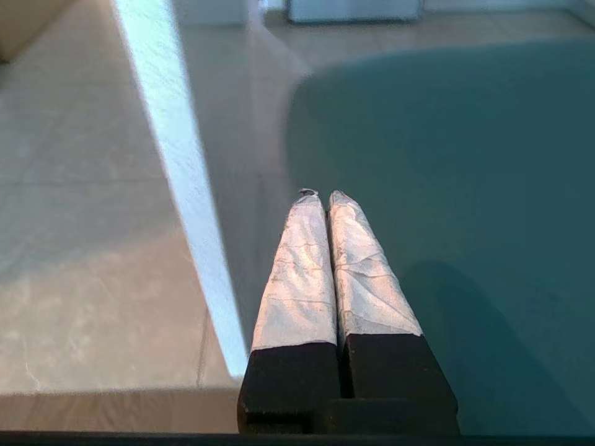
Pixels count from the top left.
From the camera's point of view, which is nearer: the point at x=180, y=139 or the point at x=453, y=36?
The point at x=180, y=139.
From the camera's point of view, which is nearer: the point at x=139, y=194 or the point at x=22, y=26?
The point at x=139, y=194.
From the camera's point of view, which is nearer: the point at x=26, y=246 or the point at x=90, y=171?
The point at x=26, y=246.
